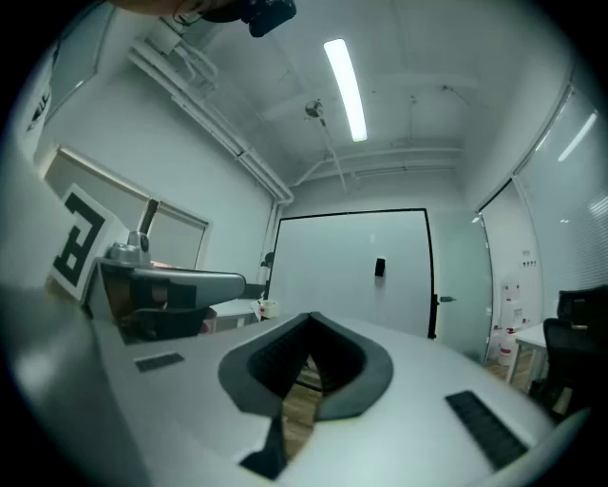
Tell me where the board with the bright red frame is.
The board's frame is black, not red; it's at the back of the room.

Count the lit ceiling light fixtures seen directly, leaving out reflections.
There is one lit ceiling light fixture.

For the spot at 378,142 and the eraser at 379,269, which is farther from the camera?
The spot at 378,142 is further.

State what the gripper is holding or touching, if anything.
Nothing, it is empty.

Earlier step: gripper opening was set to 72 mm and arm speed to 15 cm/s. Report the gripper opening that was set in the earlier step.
The gripper opening was set to 72 mm.

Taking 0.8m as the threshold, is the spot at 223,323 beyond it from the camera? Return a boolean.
True

